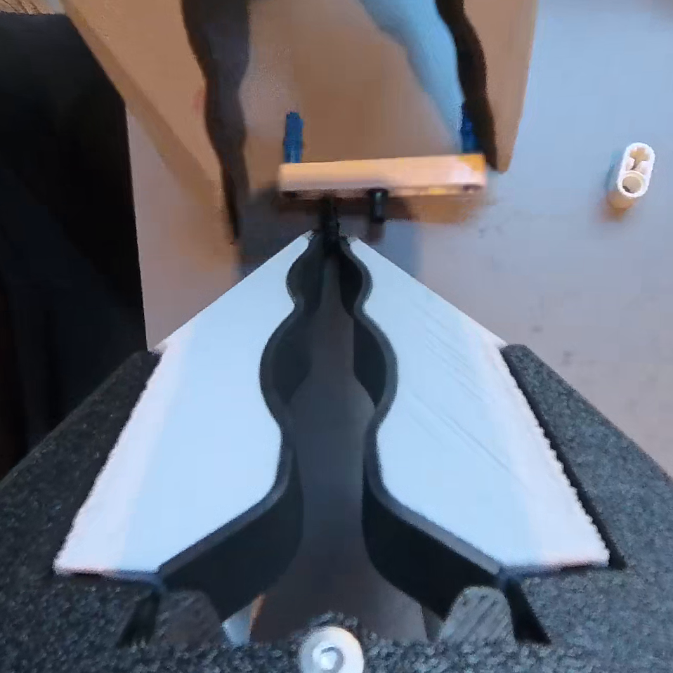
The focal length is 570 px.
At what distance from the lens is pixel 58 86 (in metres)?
0.287

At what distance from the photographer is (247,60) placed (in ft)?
0.540

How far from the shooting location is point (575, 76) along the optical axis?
0.513 feet

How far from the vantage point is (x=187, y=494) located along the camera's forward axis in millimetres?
73

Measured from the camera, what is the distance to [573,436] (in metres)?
0.082

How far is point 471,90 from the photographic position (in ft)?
0.412

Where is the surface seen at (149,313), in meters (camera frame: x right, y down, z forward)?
(-0.051, -0.007, 0.155)

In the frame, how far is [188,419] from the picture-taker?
8.3 cm

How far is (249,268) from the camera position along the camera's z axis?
6.11 inches

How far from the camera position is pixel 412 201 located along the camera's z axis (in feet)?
0.507

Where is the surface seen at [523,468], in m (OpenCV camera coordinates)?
(0.025, 0.017, 0.077)

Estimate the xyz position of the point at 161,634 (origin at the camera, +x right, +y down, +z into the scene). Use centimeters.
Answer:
(-1.8, 3.0, 6.0)
